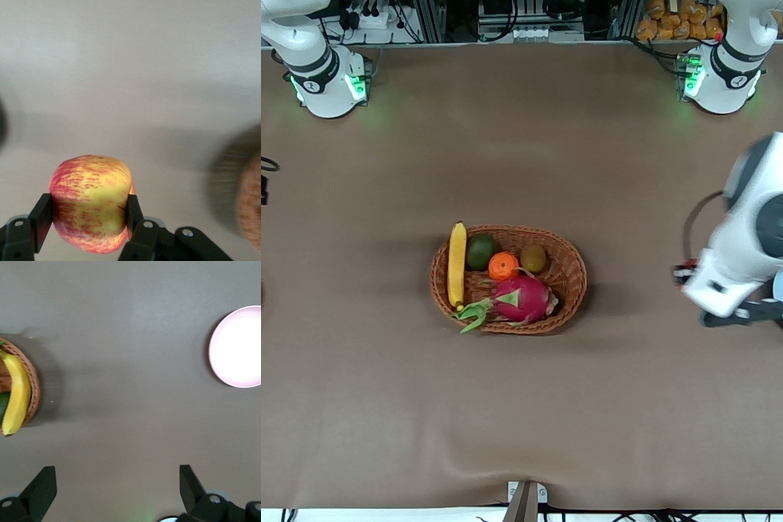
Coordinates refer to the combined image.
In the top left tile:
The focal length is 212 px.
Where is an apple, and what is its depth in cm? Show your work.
Position in the image: (90, 210)
Opposite edges: (82, 248), (96, 155)
Apparent size = √((96 - 82)² + (248 - 155)²) = 94 px
Actual size ≈ 6.2 cm
Distance from the camera = focal length × actual size / apparent size = 212 × 6.2 / 94 = 14.0 cm
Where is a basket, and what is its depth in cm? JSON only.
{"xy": [258, 209], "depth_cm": 35.0}
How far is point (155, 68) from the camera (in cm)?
34.0
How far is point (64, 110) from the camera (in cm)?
38.1
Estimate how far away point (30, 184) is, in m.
0.43
